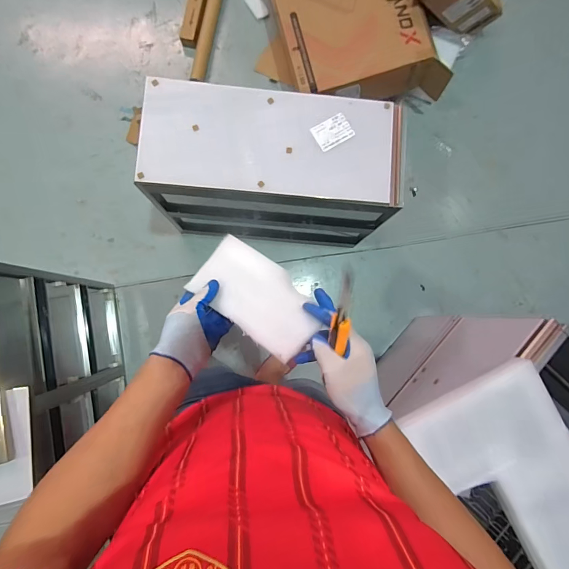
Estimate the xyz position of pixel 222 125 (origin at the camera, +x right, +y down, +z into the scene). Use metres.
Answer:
(-0.167, -0.426, 0.950)

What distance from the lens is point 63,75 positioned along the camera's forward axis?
57.47 inches

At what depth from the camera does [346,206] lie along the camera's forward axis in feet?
3.361

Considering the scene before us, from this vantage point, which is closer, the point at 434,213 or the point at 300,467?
the point at 300,467

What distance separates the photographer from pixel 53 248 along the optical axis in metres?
1.455

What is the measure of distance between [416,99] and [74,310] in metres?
1.634

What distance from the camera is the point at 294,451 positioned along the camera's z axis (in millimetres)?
350

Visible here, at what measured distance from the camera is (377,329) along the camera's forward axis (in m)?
1.505

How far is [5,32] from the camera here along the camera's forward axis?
1405 mm

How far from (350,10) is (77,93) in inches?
45.12

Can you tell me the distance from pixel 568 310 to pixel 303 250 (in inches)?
45.15

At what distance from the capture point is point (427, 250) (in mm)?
1560

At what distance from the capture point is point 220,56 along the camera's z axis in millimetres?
1534

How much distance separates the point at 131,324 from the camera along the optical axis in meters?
1.466

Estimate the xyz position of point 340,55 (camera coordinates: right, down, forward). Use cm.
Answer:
(21.1, -86.8, 134.3)

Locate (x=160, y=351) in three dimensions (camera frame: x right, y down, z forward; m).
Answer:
(-0.169, 0.092, 0.484)

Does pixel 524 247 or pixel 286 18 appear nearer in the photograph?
pixel 286 18

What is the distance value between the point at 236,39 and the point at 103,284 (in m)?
1.188

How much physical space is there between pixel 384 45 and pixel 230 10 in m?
0.702

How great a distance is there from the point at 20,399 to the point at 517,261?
5.825ft

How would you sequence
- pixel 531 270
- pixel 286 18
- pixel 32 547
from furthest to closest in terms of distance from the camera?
pixel 531 270 → pixel 286 18 → pixel 32 547

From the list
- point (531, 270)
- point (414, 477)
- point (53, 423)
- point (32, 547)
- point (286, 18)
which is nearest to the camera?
point (32, 547)

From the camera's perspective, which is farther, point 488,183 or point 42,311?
point 488,183
